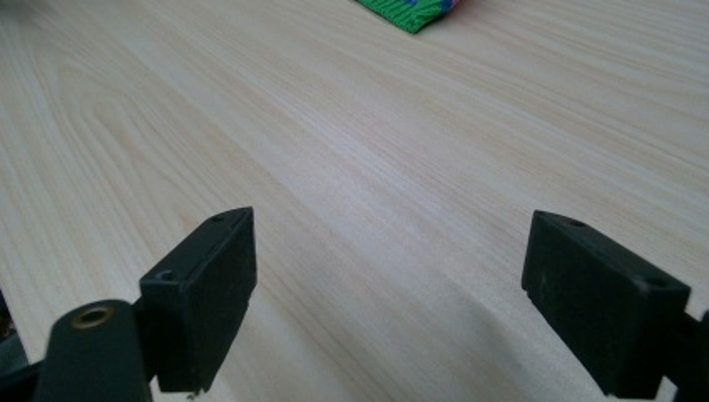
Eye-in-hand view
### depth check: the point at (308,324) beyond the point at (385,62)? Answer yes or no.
No

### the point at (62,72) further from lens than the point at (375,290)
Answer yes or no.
Yes

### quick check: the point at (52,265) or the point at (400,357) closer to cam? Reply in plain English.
The nearer to the camera, of the point at (52,265) and the point at (400,357), is the point at (400,357).

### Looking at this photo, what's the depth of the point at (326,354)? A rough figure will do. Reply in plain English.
The camera is separated from the point at (326,354) by 12 cm.

